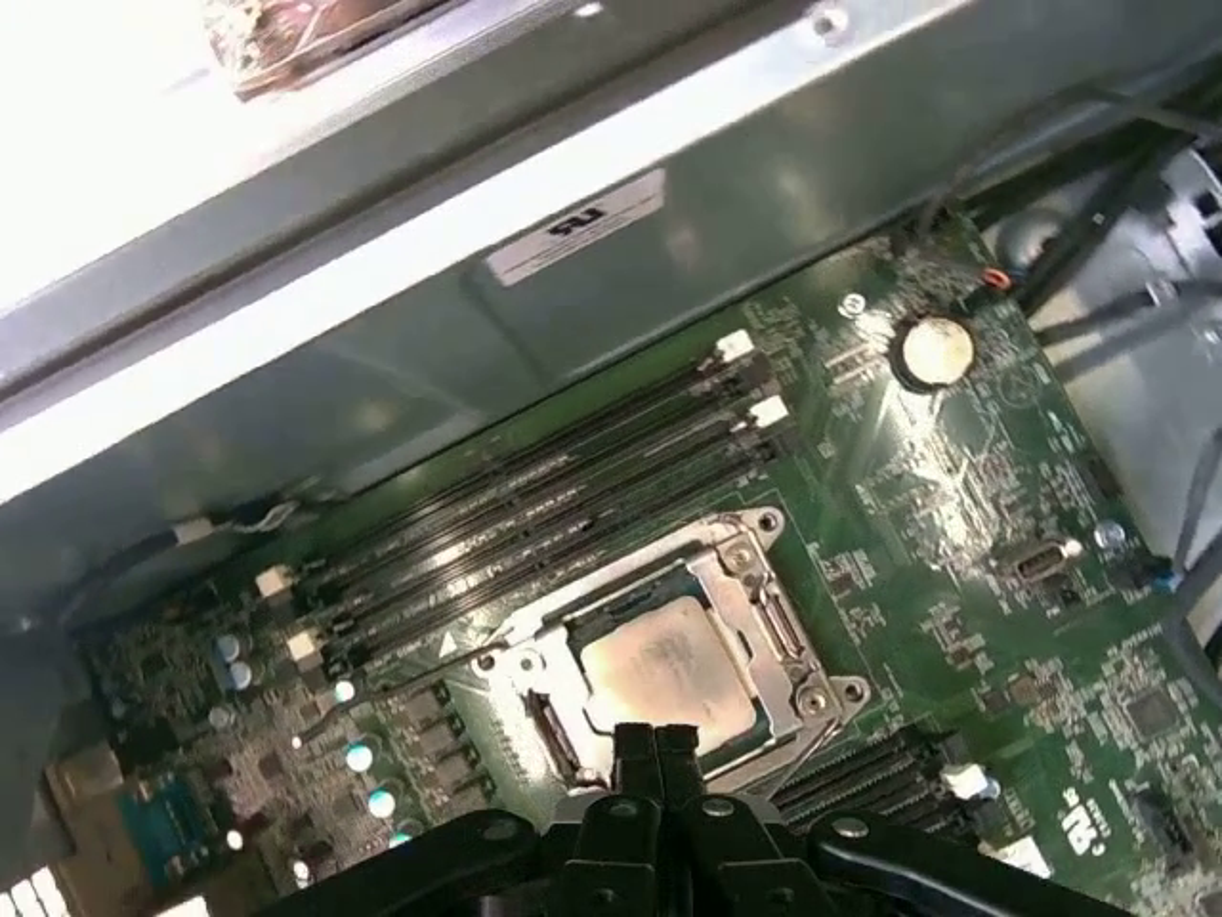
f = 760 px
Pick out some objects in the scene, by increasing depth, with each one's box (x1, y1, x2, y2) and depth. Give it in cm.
- silver CPU processor: [472, 506, 869, 791], 21.7 cm
- green motherboard: [80, 227, 1222, 917], 22.3 cm

